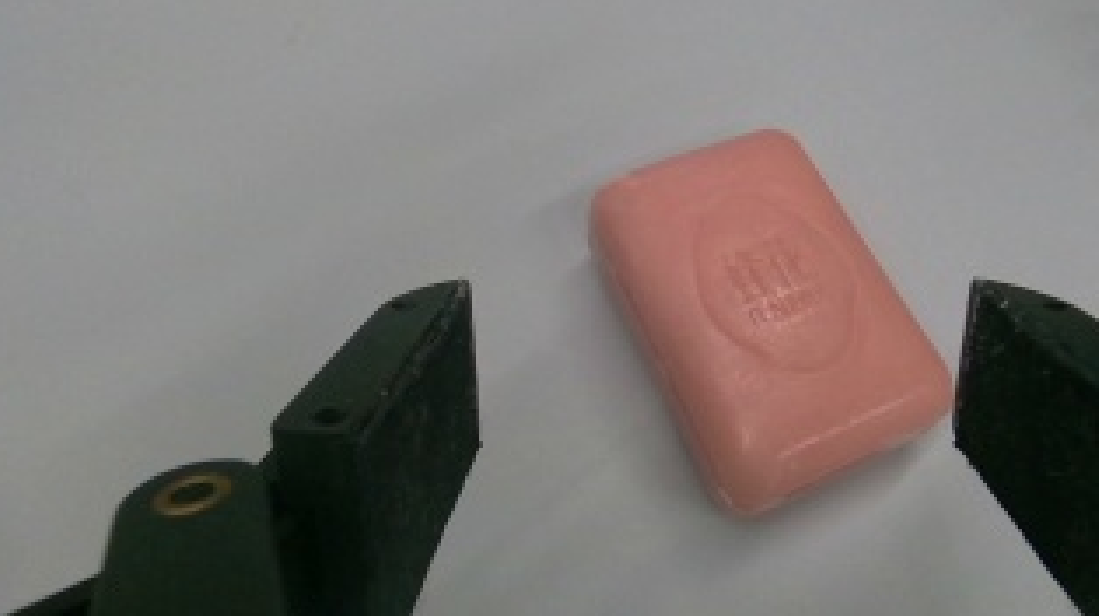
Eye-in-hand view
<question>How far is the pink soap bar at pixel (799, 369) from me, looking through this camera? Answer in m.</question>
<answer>Approximately 0.150 meters.</answer>
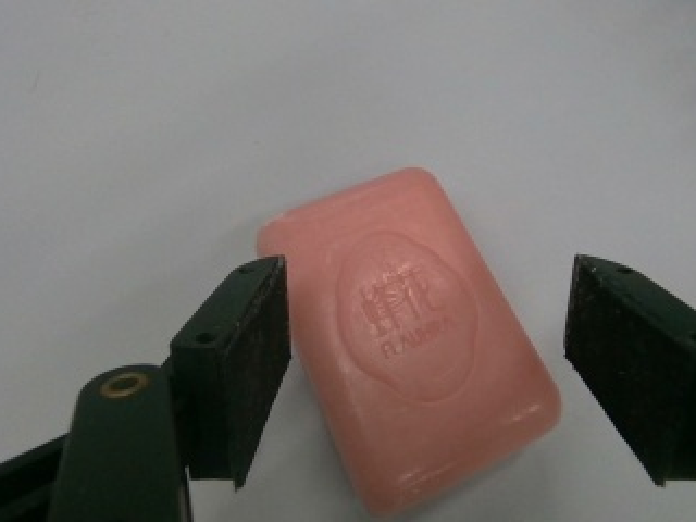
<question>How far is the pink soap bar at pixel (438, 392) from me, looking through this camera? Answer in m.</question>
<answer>Approximately 0.107 meters.</answer>
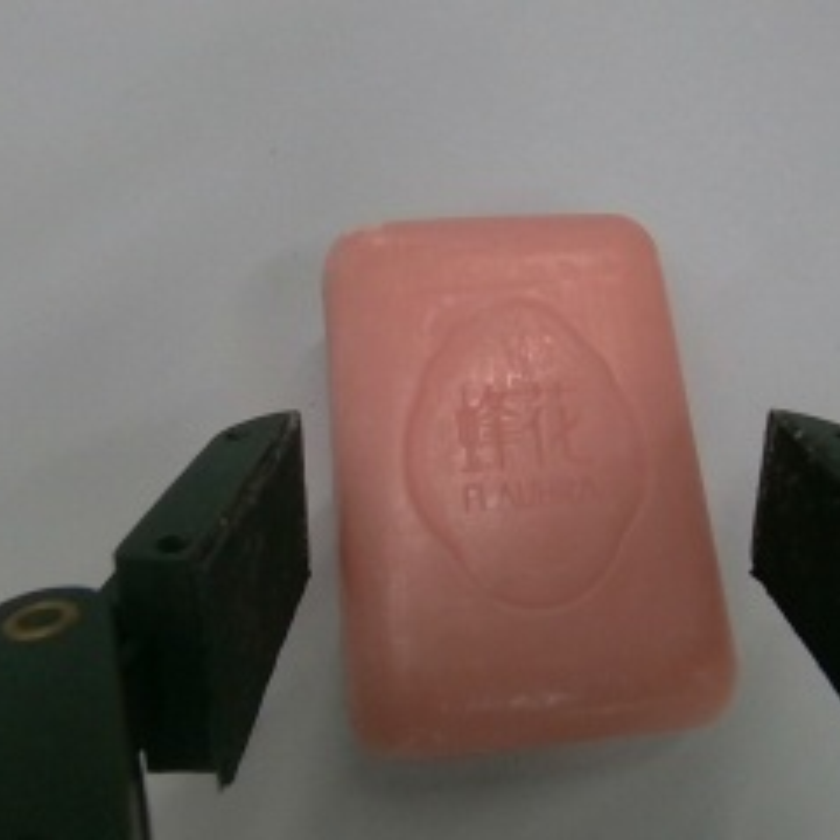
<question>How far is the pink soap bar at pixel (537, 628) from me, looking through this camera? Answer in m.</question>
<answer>Approximately 0.099 meters.</answer>
